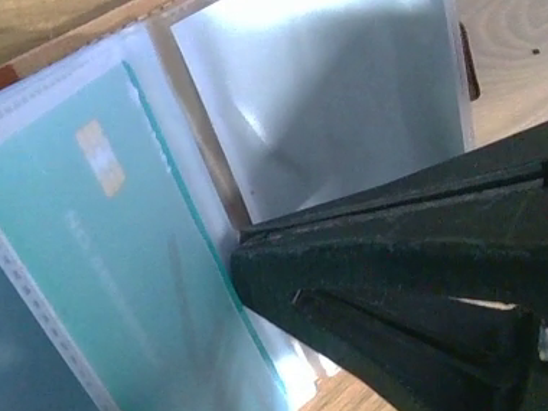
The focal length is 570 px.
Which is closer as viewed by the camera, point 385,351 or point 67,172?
point 67,172

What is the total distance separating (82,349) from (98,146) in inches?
1.29

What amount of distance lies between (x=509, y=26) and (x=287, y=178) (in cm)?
16.0

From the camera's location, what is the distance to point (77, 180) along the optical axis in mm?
81

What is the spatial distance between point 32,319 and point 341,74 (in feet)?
0.33

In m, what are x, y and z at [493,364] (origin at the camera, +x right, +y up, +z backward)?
(0.045, -0.032, -0.117)

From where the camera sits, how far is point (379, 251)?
0.10 metres

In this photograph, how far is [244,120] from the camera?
130 mm

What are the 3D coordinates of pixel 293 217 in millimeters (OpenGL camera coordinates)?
(4, -3, -122)

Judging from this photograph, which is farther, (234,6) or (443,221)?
(234,6)

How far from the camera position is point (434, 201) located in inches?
4.22

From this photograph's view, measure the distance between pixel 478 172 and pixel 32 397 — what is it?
87 millimetres

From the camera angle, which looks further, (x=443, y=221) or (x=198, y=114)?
(x=198, y=114)

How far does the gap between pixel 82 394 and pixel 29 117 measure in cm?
4.9

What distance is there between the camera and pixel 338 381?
6.29 inches

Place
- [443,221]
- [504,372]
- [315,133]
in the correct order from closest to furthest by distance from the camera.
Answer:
[443,221] → [504,372] → [315,133]

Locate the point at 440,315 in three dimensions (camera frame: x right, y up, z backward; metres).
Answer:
(0.036, -0.024, -0.124)

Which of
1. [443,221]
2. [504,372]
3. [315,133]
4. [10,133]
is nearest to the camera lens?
[10,133]

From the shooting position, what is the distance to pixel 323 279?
106 mm

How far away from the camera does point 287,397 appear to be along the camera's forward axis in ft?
0.45

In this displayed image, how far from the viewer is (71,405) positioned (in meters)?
0.09

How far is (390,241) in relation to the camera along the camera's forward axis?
0.10 m

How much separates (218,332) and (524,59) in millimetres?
213
